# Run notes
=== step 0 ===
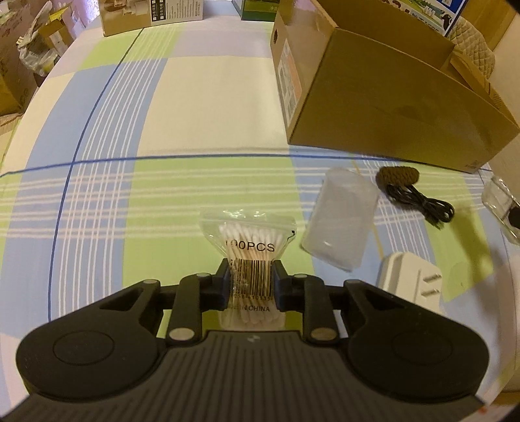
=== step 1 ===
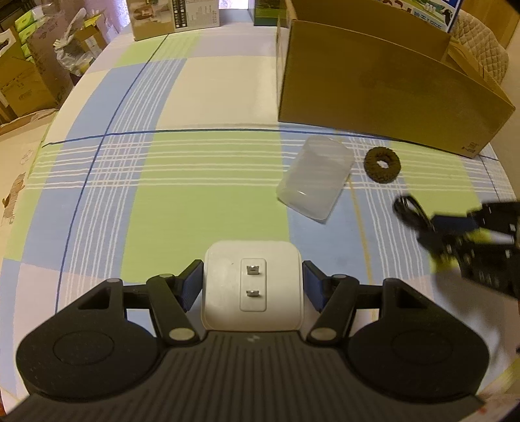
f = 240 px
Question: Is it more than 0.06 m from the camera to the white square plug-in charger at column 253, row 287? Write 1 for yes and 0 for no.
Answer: 1

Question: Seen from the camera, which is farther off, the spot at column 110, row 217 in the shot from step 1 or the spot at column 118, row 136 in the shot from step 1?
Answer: the spot at column 118, row 136 in the shot from step 1

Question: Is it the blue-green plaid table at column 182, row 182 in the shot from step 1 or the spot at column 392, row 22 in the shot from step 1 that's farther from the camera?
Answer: the spot at column 392, row 22 in the shot from step 1

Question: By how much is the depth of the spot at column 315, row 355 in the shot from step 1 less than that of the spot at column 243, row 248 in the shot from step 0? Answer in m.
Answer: 0.097 m

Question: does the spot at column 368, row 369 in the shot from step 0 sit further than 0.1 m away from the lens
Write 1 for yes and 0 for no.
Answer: 0

